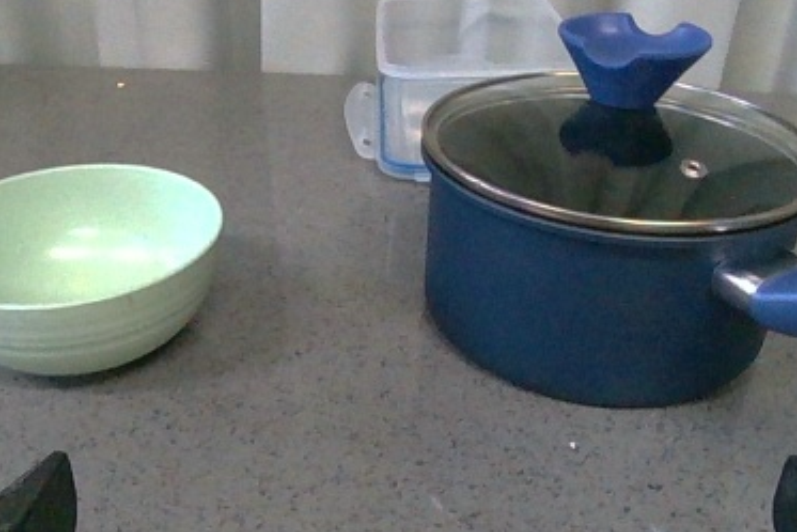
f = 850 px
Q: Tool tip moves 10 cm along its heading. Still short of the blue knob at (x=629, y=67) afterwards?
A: yes
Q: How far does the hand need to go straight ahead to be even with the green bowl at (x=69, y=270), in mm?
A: 293 mm.
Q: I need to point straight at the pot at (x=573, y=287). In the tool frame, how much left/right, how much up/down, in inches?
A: The in-plane displacement from the gripper axis to the pot at (x=573, y=287) amounts to 3.1 in to the right and 3.6 in down.
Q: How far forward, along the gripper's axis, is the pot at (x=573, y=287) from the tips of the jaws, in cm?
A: 20.2 cm along the approach axis.
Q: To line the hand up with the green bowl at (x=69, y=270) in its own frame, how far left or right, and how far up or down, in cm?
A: Go 14.3 cm to the left and 13.5 cm down.
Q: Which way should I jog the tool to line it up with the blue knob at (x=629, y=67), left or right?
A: Right, judging by the image.
